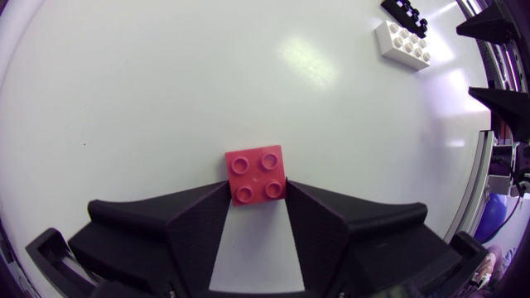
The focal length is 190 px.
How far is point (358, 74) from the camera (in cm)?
12.9
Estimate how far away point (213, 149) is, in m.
0.119
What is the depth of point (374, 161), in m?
0.127
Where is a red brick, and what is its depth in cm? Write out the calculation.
Location: (257, 175)
Endpoints: (228, 180), (284, 171)
Size in the image = sqrt((284 - 228)^2 + (180 - 171)^2) = 57 px
True size: about 3.0 cm
Distance = focal length * true size / size in the image = 190 * 3.0 / 57 = 10.0 cm
